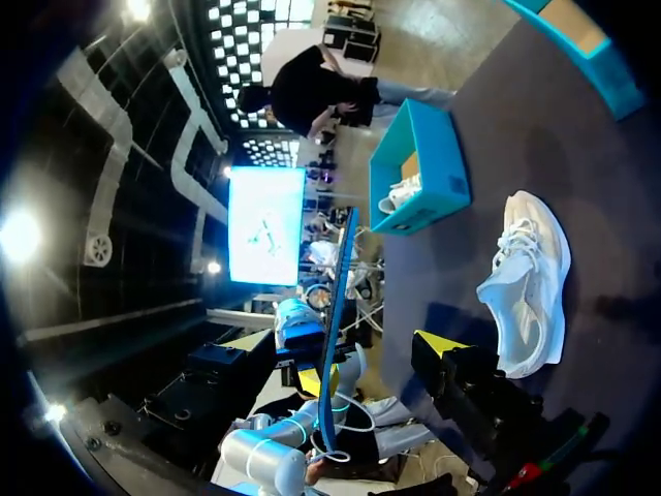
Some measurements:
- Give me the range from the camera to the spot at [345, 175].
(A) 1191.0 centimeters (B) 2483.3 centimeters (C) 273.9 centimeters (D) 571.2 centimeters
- D
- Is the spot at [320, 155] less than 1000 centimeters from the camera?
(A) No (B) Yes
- B
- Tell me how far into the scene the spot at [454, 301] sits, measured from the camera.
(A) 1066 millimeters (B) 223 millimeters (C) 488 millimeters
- C
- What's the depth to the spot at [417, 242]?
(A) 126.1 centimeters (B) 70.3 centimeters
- B
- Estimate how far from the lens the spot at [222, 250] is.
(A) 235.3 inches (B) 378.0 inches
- A
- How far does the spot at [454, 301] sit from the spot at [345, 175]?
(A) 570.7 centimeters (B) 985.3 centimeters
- A
